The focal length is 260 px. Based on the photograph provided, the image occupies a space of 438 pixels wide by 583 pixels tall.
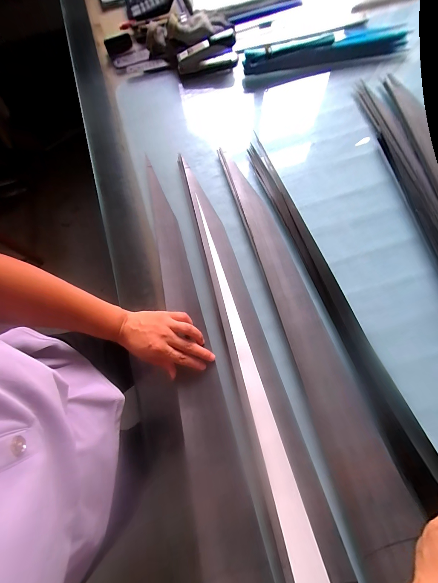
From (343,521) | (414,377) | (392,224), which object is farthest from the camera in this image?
(392,224)

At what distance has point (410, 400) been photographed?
433mm

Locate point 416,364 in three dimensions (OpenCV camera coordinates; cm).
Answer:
(33.8, 12.5, 44.7)

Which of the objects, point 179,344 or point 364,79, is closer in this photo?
point 179,344

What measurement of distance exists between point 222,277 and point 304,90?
2.228 feet

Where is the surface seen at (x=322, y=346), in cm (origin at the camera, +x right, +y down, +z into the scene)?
(17.2, 9.1, 43.3)

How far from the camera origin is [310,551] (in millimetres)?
379

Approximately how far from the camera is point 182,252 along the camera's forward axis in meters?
0.50

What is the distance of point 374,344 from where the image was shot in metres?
0.46

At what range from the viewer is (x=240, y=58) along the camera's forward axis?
0.73 metres

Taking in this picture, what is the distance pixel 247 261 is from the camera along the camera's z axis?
1.671ft

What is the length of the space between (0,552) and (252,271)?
0.44 metres

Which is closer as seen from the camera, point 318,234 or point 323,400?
point 323,400

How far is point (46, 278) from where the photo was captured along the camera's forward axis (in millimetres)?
365

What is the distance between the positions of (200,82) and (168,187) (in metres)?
0.41

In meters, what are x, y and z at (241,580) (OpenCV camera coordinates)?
(0.032, 0.408, 0.368)

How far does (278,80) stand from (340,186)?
0.41m

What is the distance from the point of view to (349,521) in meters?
0.37

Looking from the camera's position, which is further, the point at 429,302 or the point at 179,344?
the point at 429,302

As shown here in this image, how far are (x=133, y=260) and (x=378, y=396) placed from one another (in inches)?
19.83

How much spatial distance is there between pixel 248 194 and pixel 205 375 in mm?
365

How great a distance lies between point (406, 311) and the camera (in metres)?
0.48

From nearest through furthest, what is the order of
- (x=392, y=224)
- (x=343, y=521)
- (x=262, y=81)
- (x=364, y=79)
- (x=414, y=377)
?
(x=343, y=521) → (x=414, y=377) → (x=392, y=224) → (x=364, y=79) → (x=262, y=81)
